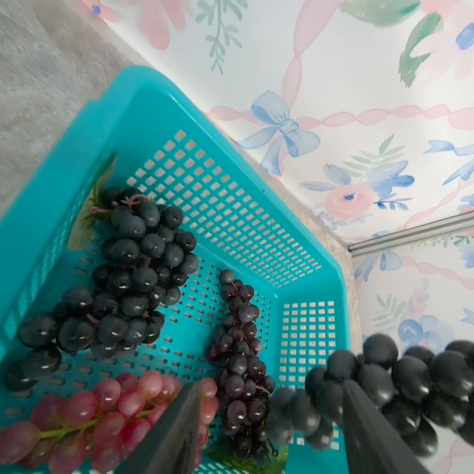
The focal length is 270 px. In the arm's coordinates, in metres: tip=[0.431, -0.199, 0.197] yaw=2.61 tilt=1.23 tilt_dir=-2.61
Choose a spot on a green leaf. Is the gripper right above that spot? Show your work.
Green leaf: at (429, 25)
Going straight down, the gripper lands at: (90, 394)
Offset right in the image ≈ 0.155 m
Offset up in the image ≈ 0.366 m
Image right, in the arm's axes = (cos(yaw), sin(yaw)) = (cos(2.61), sin(2.61)) = (-0.862, 0.507)
Image up, in the arm's axes = (-sin(yaw), cos(yaw)) = (-0.507, -0.862)
Move = offset right · image right + offset up · image up = 0.155 · (-0.862, 0.507) + 0.366 · (-0.507, -0.862) = (-0.319, -0.237) m
New position = tip + move = (0.431, -0.199) + (-0.319, -0.237) = (0.112, -0.436) m
Length of the move = √((-0.319)² + (-0.237)²) = 0.397 m
Lined up (within 0.02 m)? 0.397 ≥ 0.02, so no
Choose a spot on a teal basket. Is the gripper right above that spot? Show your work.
Teal basket: at (145, 125)
Going straight down, the gripper lands at: (90, 394)
Offset right in the image ≈ -0.033 m, ignoring height (the point only appears right of the landing spot because of the viewpoint)
Offset up in the image ≈ 0.169 m
Image right, in the arm's axes = (cos(yaw), sin(yaw)) = (cos(2.61), sin(2.61)) = (-0.862, 0.507)
Image up, in the arm's axes = (-sin(yaw), cos(yaw)) = (-0.507, -0.862)
Move = offset right · image right + offset up · image up = -0.033 · (-0.862, 0.507) + 0.169 · (-0.507, -0.862) = (-0.057, -0.162) m
New position = tip + move = (0.431, -0.199) + (-0.057, -0.162) = (0.374, -0.361) m
Length of the move = √((-0.057)² + (-0.162)²) = 0.172 m
Lined up (within 0.02 m)? 0.172 ≥ 0.02, so no
